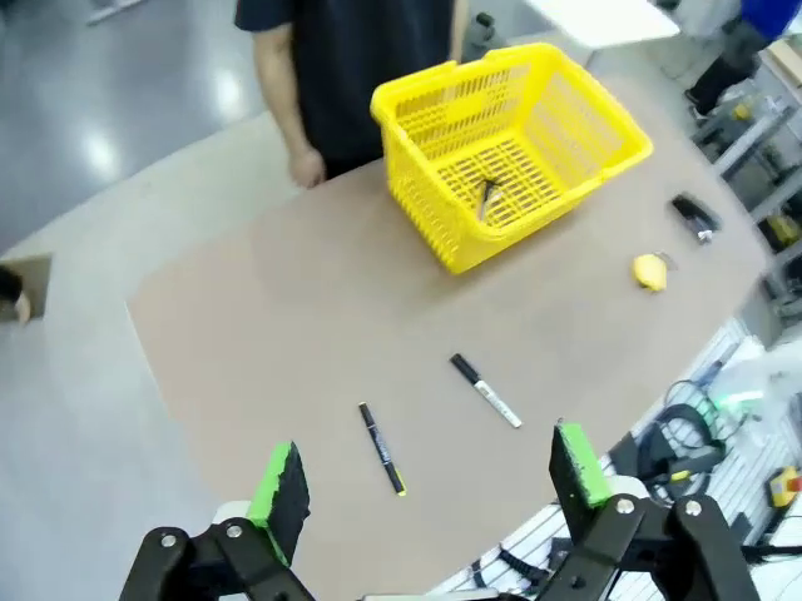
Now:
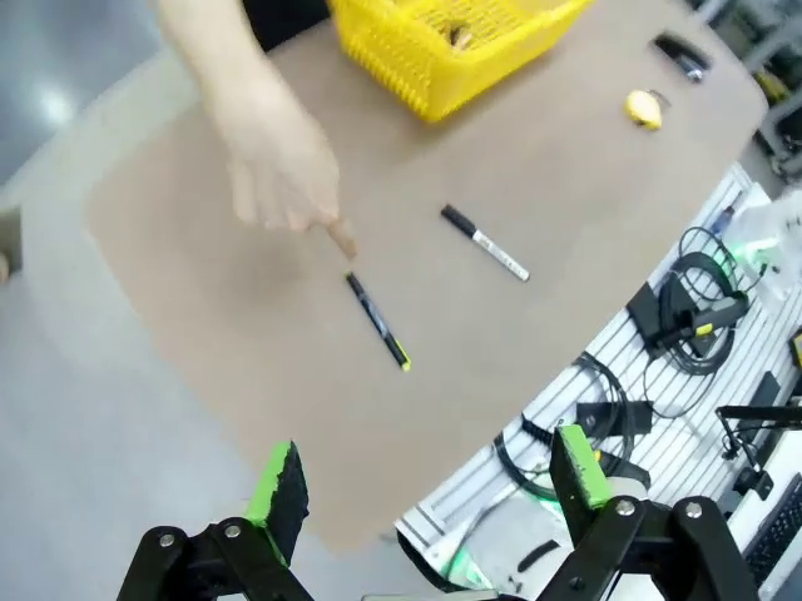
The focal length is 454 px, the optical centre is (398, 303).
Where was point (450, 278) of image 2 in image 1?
[452, 418]
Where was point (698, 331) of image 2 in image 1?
[674, 477]
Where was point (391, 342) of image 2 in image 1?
[391, 470]
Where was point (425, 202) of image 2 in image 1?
[438, 349]
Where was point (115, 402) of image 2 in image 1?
[111, 461]
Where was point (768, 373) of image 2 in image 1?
[741, 514]
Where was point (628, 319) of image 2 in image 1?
[609, 465]
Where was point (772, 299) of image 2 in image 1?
[751, 446]
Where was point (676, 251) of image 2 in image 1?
[661, 402]
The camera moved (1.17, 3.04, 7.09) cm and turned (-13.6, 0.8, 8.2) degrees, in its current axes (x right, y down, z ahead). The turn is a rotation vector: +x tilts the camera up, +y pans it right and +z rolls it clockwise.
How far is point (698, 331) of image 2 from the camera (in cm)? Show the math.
Same point in image 1: (674, 477)
Lens distortion: too large to triangulate
Depth by eye ≈ 67.9 cm
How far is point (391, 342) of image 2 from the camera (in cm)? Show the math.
Same point in image 1: (391, 470)
Lens distortion: too large to triangulate
Depth by eye ≈ 51.7 cm
